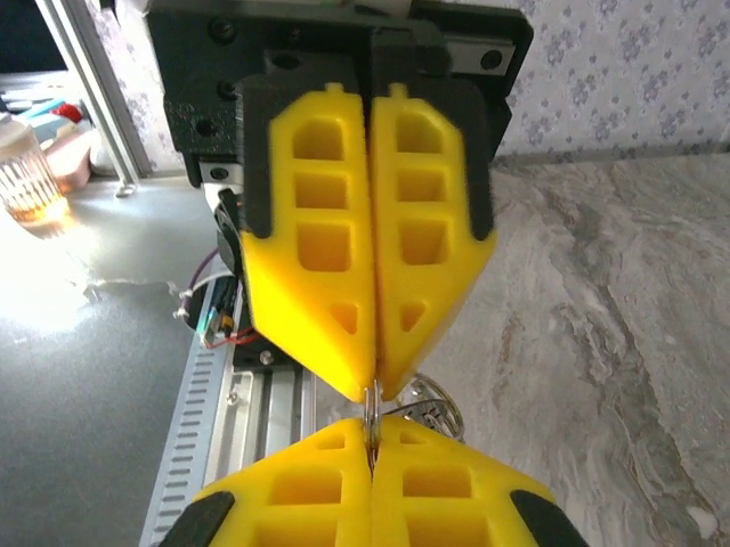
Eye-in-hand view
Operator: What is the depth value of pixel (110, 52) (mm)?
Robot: 611 millimetres
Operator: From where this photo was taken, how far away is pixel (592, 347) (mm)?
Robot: 448 millimetres
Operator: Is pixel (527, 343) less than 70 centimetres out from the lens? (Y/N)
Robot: Y
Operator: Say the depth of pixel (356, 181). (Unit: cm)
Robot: 9.1 centimetres
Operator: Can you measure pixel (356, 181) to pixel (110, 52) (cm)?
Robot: 69.1 centimetres
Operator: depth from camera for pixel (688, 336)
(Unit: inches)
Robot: 17.8 inches
